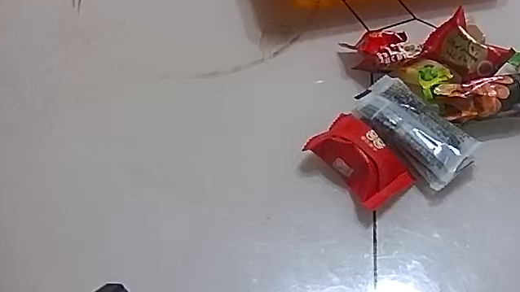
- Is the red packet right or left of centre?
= right
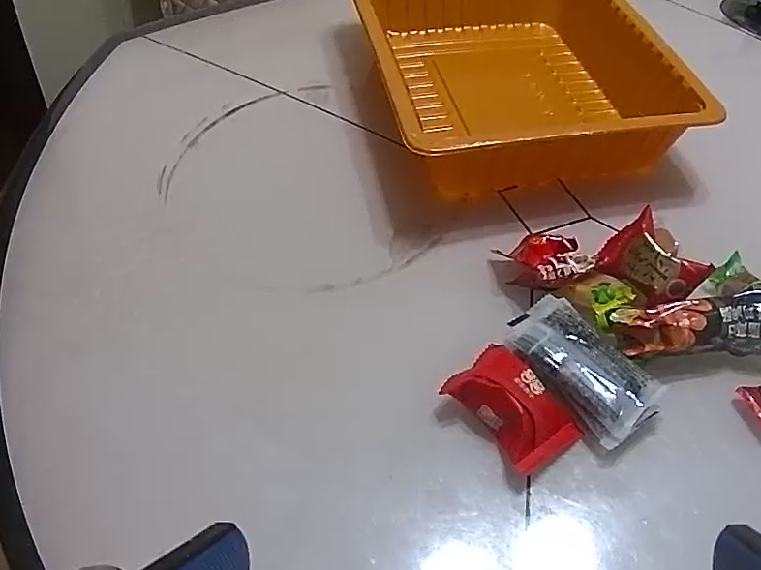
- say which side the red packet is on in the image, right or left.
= right
